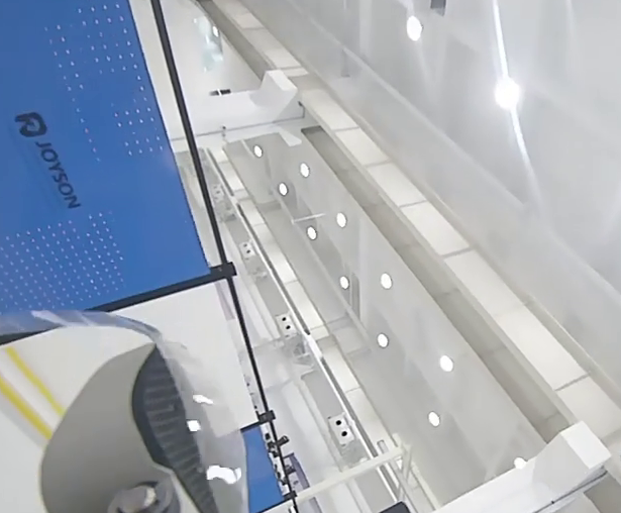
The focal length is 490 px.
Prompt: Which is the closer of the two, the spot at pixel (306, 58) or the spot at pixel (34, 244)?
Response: spot at pixel (34, 244)

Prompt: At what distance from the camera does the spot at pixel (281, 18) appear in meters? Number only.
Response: 13.74

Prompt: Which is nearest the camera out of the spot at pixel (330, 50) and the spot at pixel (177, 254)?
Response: spot at pixel (177, 254)

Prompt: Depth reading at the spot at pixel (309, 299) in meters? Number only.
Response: 12.90

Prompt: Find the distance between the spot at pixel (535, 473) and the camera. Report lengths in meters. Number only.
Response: 6.49

